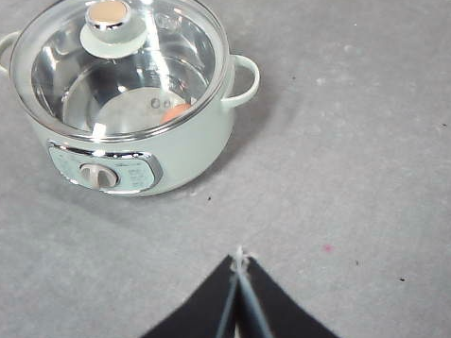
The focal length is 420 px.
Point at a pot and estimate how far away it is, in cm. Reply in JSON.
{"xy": [170, 146], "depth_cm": 45.0}
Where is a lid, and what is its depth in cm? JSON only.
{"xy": [117, 57], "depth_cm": 44.1}
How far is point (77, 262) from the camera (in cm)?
49.7
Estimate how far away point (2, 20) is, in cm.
68.6
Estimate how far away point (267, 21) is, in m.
0.70
